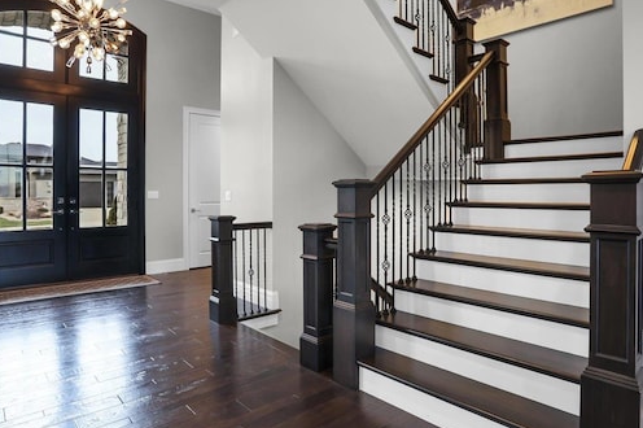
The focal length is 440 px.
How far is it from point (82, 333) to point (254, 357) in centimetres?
160

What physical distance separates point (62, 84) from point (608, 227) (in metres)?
6.14

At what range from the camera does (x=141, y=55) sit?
20.5 feet

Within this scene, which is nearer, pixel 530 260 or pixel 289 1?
pixel 530 260

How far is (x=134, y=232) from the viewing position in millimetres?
6324

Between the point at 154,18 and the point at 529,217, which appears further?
the point at 154,18

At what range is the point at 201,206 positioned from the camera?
694cm

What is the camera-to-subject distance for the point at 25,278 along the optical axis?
552 cm

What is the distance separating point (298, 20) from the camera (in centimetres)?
374

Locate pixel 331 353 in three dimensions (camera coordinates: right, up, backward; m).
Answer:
(0.07, -0.94, -3.06)

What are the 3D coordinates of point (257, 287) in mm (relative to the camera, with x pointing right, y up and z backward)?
(-687, -778, -4795)

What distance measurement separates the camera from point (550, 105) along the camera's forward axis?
4692 millimetres

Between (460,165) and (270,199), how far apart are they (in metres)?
1.89

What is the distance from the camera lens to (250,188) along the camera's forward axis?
15.8ft

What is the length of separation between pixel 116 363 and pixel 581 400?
110 inches

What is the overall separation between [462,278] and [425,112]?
1.69m

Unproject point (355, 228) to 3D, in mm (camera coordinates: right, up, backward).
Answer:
(208, -87, -2685)

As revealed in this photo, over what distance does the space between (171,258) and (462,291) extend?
4.89m

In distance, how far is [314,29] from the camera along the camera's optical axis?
3.76m

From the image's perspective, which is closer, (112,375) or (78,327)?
(112,375)

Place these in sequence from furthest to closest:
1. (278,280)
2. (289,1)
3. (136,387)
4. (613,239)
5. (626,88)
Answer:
(278,280) → (289,1) → (136,387) → (626,88) → (613,239)

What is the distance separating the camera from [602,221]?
1.74 metres

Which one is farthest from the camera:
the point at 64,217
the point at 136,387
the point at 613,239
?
the point at 64,217
